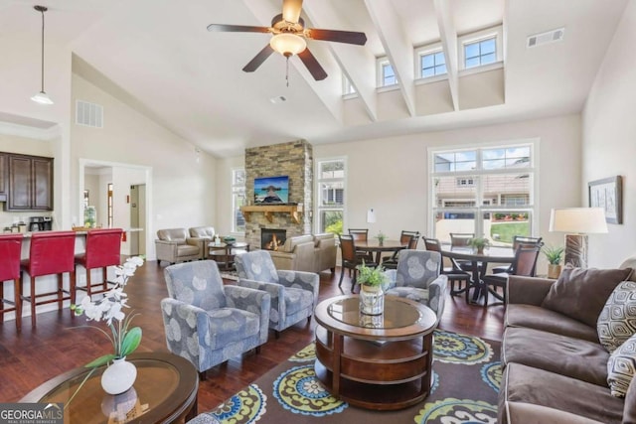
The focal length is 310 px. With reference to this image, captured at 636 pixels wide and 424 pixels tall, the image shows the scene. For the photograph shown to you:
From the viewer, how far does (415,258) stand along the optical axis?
3.99 metres

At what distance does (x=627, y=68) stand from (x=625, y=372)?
3192 mm

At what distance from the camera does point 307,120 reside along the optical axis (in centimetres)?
691

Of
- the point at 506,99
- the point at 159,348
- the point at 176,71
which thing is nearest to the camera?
the point at 159,348

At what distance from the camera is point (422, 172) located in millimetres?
6664

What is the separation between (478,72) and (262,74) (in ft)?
12.4

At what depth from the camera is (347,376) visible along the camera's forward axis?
223 cm

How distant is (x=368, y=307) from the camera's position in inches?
103

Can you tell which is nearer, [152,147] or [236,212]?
[152,147]

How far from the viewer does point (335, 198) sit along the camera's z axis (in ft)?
26.1

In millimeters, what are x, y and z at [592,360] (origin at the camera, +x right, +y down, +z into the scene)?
(1666, 904, 1879)

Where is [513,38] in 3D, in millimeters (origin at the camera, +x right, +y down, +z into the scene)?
(2494, -2221, 3957)

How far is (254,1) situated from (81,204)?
585 cm

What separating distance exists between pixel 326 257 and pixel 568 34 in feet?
17.1

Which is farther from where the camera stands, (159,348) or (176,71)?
(176,71)

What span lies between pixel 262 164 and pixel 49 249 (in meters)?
5.53

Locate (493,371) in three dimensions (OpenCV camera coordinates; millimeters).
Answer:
(1505, 1373, 2658)

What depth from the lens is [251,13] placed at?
4.65 m

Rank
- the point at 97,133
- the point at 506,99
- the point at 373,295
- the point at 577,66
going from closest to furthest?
the point at 373,295
the point at 577,66
the point at 506,99
the point at 97,133

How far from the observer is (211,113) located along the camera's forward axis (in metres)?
7.45

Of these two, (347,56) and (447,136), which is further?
(447,136)

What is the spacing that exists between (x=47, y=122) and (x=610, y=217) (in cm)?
806

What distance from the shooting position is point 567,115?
532cm
